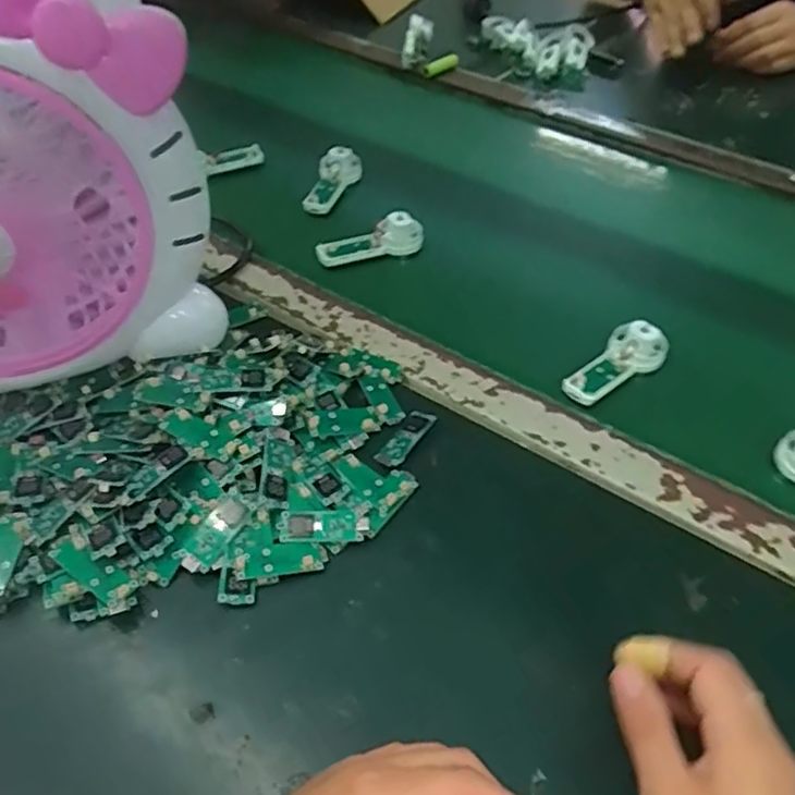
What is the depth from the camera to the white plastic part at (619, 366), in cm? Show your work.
Opposite edges: (579, 405), (658, 328)
Actual size across the line of sight: about 8.1 cm
Size in the image = sqrt((658 - 579)^2 + (405 - 328)^2) = 110 px
Focal length: about 690 px
Depth = focal length * actual size / size in the image = 690 * 8.1 / 110 = 50.8 cm
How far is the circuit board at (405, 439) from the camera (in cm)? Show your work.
Opposite edges: (427, 413), (383, 466)
Actual size across the line of sight: about 4.6 cm
Size in the image = sqrt((427 - 383)^2 + (466 - 413)^2) = 69 px
Depth = focal length * actual size / size in the image = 690 * 4.6 / 69 = 46.0 cm
